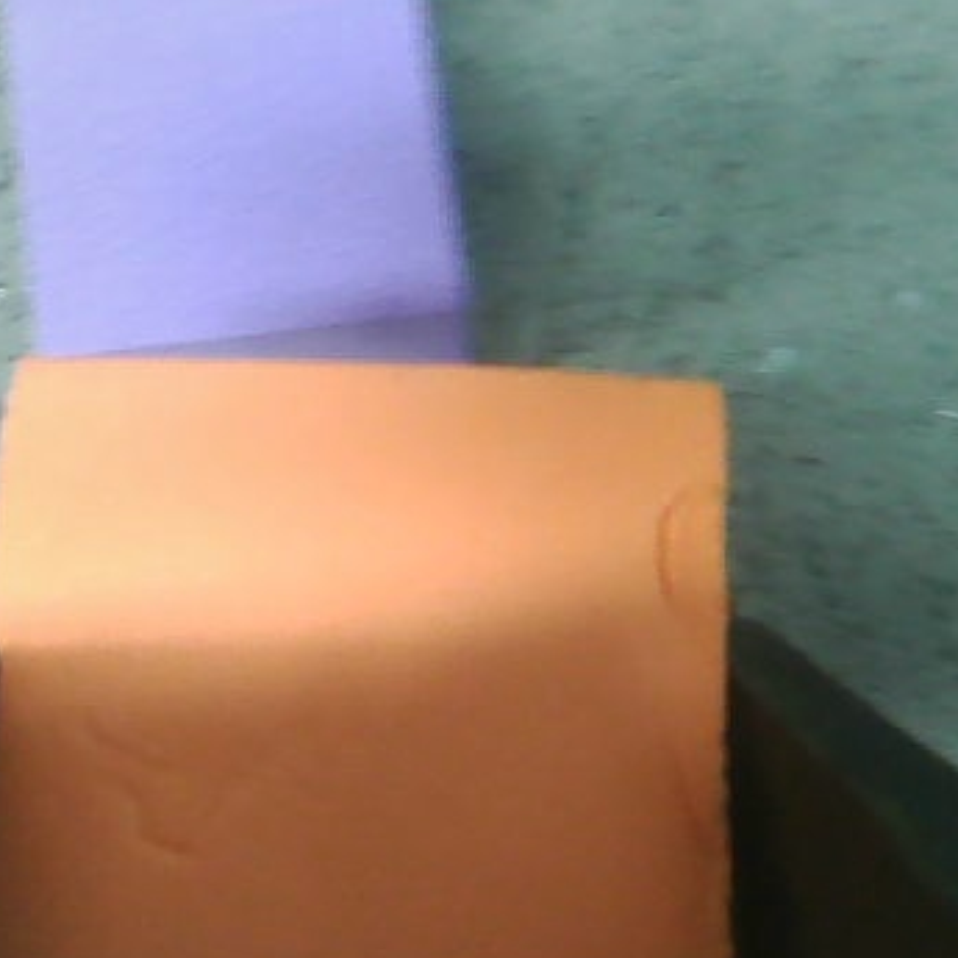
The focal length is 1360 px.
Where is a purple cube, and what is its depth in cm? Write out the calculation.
Position in the image: (240, 195)
Edge pixels: (21, 172), (445, 134)
Apparent span = sqrt((445 - 21)^2 + (172 - 134)^2) = 426 px
Physical span: about 6.1 cm
Distance = focal length * physical span / apparent span = 1360 * 6.1 / 426 = 19.5 cm
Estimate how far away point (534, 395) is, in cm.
11.0
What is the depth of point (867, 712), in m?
0.10
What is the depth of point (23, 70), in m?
0.20
